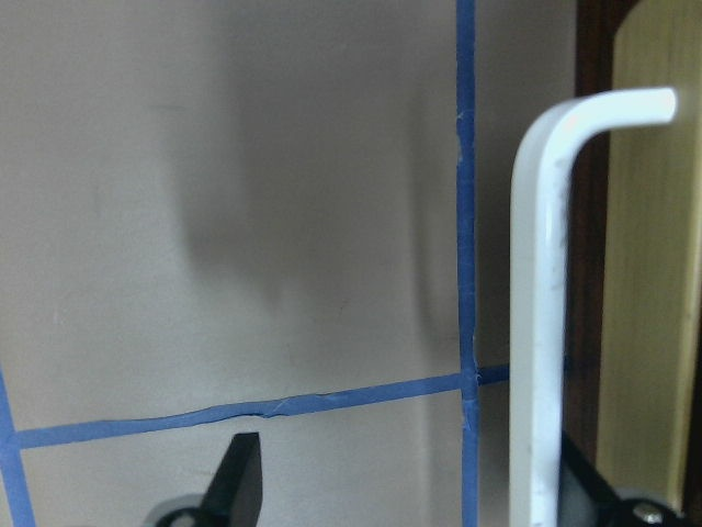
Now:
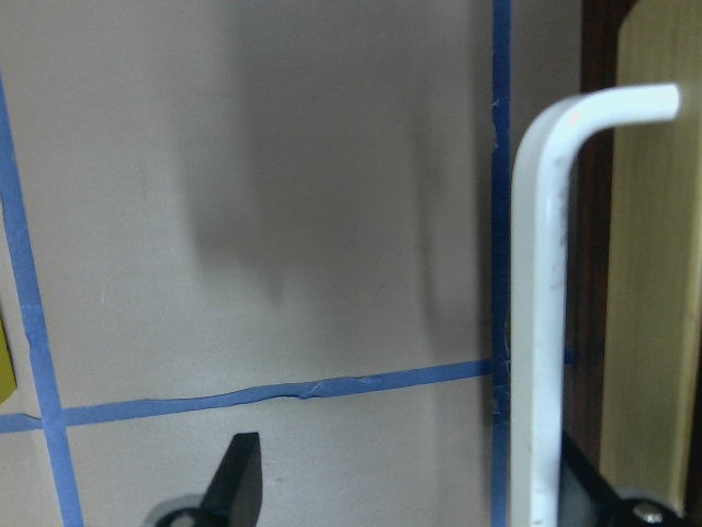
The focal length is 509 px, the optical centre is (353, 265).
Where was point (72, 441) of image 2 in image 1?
[27, 465]
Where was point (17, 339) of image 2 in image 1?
out of view
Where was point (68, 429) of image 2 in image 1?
[22, 452]
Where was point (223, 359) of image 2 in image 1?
[183, 378]
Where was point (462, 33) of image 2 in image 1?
[425, 44]
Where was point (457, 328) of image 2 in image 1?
[425, 343]
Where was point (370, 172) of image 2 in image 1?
[332, 186]
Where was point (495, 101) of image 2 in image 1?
[459, 114]
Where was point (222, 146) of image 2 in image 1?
[178, 160]
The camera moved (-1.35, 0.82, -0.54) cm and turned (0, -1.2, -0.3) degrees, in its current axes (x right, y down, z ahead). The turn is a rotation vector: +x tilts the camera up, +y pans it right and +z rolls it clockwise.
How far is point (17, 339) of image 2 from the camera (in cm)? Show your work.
In image 1: out of view, so can't triangulate
Estimated depth ≈ 24.8 cm
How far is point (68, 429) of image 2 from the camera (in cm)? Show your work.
In image 1: (22, 452)
Lens distortion: small
With the camera's turn undone = (22, 452) rotated by (0, 1.2, 0.3) degrees = (36, 448)
Disparity in x = 36 - 68 = -32 px
Pixels from centre = 36 - 353 = -317 px
Depth = (focal length × move right - pixels from centre × move ahead) / disparity = (509 × (-1.35) - (-317) × (-0.54)) / (-32) = (-687.15 - 171.18) / (-32) = -858.33 / (-32) = 26.8 cm
